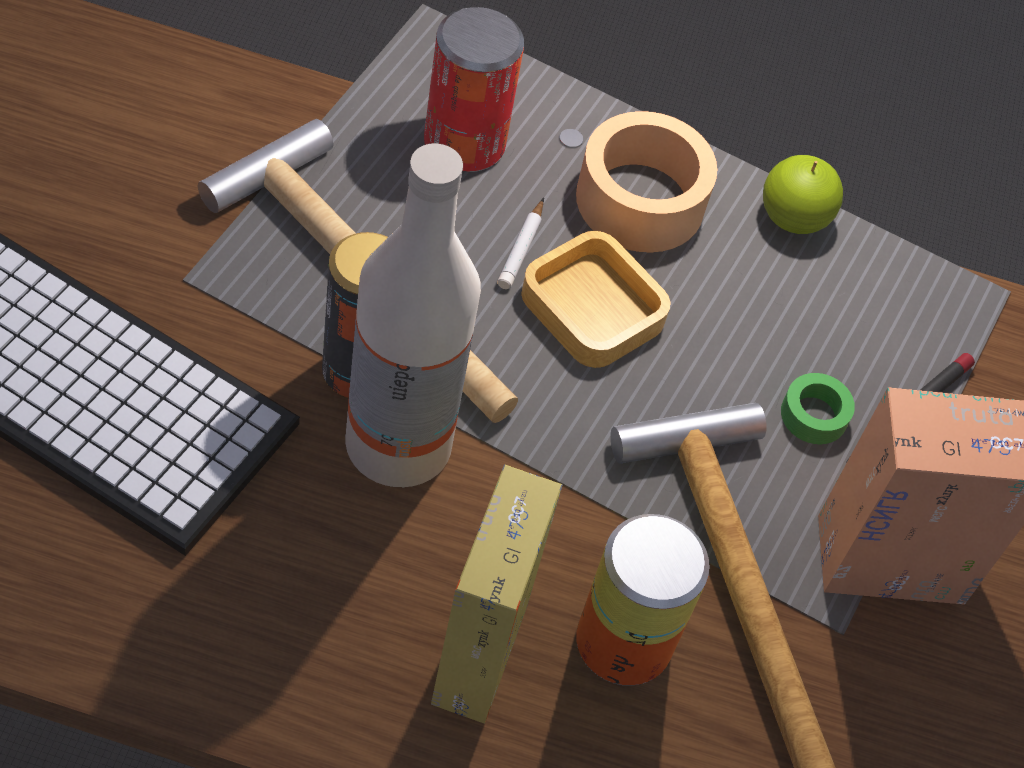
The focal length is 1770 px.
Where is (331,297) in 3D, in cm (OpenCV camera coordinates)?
(-12.1, -5.8, 118.9)

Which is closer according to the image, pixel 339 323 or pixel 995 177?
pixel 339 323

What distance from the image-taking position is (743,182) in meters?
1.436

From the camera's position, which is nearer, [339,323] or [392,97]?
[339,323]

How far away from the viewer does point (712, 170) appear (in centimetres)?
137.4

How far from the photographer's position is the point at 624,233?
136.8 cm

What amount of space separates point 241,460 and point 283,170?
0.832ft

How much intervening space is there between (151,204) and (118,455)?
0.235m

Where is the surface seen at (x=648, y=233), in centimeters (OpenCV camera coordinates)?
(10.5, -11.6, 136.3)

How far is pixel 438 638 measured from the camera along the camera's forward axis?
1.179 metres

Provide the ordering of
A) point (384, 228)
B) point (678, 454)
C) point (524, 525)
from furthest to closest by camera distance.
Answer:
1. point (384, 228)
2. point (678, 454)
3. point (524, 525)

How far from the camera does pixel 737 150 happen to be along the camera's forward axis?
2.605 meters

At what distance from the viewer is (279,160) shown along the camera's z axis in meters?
1.356

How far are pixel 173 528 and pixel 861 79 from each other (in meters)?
1.805

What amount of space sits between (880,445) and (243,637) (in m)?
0.432

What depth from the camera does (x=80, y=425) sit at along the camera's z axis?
1.215 metres

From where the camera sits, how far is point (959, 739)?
1.185 m

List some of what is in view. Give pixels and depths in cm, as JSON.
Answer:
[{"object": "can", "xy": [474, 85], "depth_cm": 131.8}, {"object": "marker", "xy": [521, 247], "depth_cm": 135.5}]
